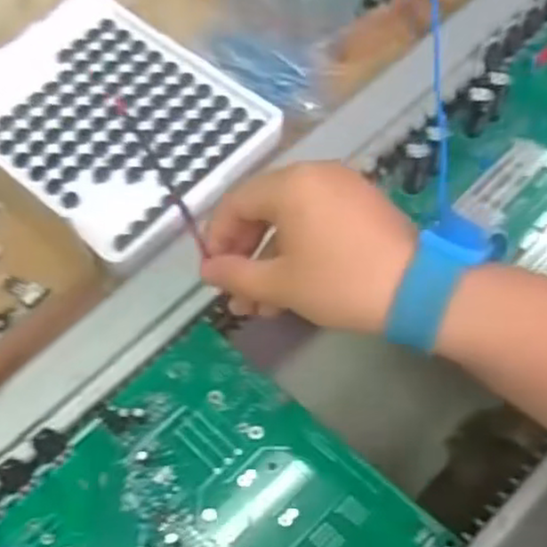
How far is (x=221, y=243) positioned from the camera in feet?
1.068

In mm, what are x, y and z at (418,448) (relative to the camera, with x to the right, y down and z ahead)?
(95, 116, 452)

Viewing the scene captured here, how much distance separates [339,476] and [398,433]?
122 millimetres

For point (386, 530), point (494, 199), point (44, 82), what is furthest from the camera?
point (44, 82)

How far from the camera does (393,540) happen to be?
0.325m

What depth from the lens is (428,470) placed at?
44.4 cm

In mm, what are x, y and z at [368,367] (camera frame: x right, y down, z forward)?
(65, 67, 479)

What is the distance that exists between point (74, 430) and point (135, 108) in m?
0.234

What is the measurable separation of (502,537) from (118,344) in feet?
0.736

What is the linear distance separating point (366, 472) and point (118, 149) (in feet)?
0.886

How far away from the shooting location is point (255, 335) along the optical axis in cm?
48.7

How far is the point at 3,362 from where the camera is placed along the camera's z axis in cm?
38.8

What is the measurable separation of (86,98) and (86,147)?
0.043 m

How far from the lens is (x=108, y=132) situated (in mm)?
479

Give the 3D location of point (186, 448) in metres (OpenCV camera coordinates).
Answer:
(-0.047, 0.094, 0.359)

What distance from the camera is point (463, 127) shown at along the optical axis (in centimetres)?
46.9

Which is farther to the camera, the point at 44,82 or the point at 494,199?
the point at 44,82

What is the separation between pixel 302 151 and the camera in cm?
47.1

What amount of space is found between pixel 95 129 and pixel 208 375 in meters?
0.202

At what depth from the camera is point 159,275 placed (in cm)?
40.7

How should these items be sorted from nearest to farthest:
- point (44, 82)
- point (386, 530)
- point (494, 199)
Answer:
1. point (386, 530)
2. point (494, 199)
3. point (44, 82)

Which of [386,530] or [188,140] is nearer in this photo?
[386,530]
